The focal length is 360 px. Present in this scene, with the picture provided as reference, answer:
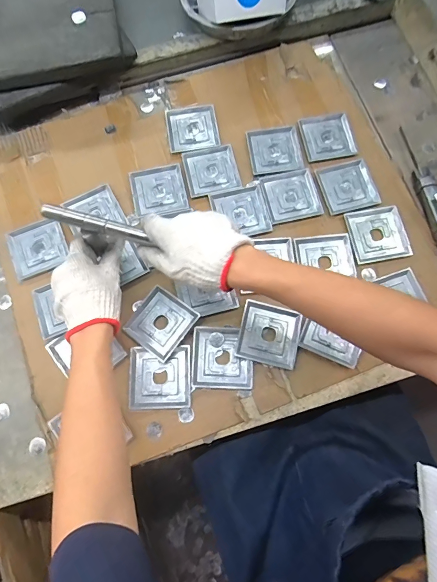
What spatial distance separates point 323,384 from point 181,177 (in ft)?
1.357

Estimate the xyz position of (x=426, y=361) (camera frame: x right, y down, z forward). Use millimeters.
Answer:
(202, 69, 347)

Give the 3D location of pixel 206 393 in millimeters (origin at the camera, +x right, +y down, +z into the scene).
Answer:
(-18, 151, 523)

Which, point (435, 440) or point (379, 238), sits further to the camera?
point (435, 440)

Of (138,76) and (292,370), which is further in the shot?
(138,76)

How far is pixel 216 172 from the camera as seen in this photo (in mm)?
627

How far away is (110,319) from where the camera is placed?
456 mm

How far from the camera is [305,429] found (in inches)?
21.68

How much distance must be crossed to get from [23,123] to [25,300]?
1.114ft

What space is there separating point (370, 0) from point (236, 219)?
58.2 centimetres

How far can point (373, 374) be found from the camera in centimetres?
53.1

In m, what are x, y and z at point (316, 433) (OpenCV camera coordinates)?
(0.150, 0.219, 0.546)

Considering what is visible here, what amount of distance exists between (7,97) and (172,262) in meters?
0.470

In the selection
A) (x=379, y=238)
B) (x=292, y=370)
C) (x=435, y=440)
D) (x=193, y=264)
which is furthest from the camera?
(x=435, y=440)

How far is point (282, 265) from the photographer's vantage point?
39.4cm

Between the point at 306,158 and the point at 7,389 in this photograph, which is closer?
the point at 7,389

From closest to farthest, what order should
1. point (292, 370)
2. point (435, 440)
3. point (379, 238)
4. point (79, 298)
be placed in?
point (79, 298), point (292, 370), point (379, 238), point (435, 440)

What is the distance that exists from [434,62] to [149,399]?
794mm

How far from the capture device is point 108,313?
46.0 centimetres

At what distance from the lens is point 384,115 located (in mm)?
668

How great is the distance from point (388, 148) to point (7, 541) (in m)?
0.871

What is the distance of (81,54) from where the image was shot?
599 mm

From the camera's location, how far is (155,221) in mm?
432
